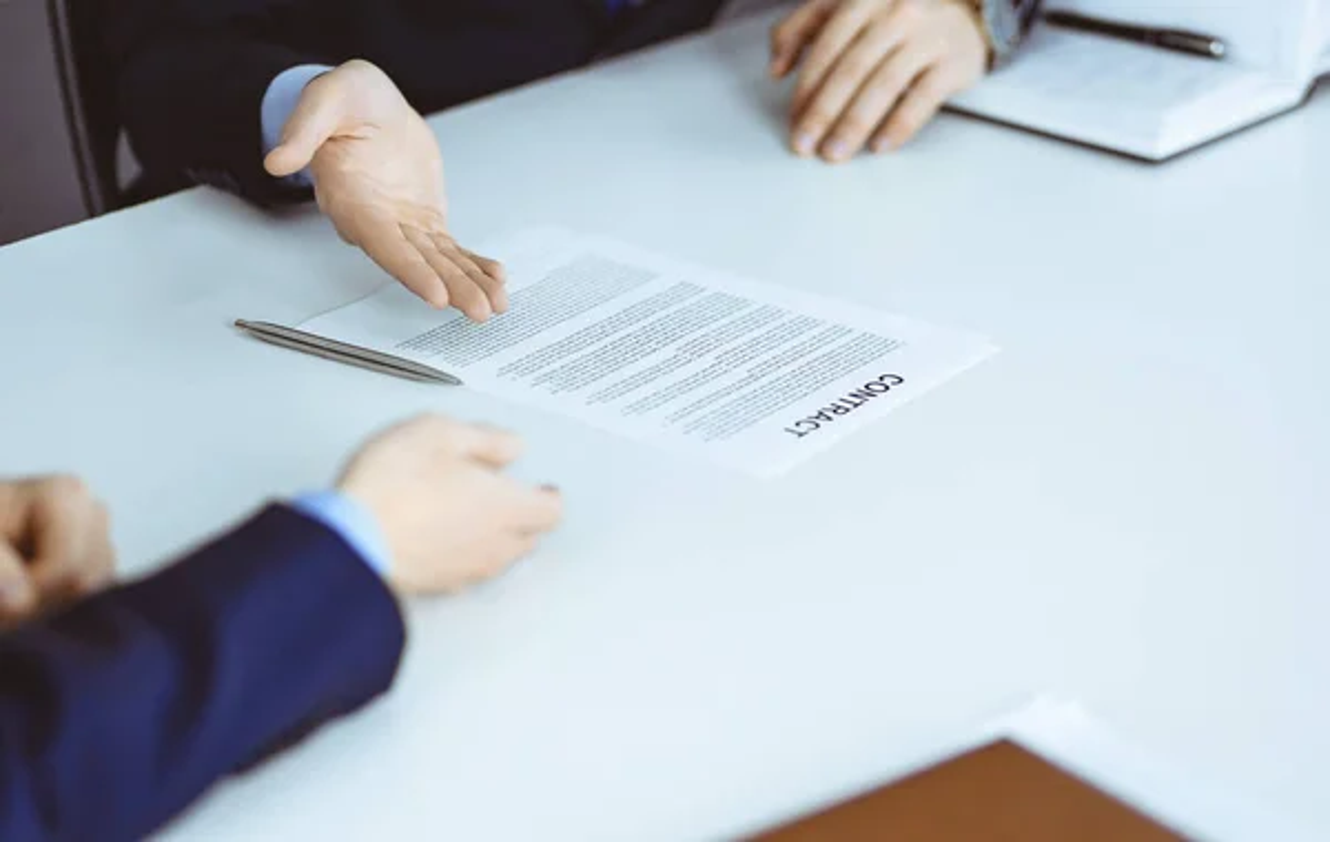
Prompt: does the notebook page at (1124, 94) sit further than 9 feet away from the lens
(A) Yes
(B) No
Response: (B) No

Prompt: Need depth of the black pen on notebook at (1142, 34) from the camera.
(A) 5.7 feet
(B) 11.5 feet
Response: (A) 5.7 feet

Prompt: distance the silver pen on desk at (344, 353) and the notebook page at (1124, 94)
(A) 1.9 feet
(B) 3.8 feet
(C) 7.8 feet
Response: (A) 1.9 feet

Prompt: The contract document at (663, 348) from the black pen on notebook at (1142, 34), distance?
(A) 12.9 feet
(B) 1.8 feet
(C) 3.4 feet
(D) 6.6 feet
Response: (B) 1.8 feet

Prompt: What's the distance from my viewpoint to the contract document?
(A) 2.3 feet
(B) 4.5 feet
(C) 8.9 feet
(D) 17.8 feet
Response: (B) 4.5 feet

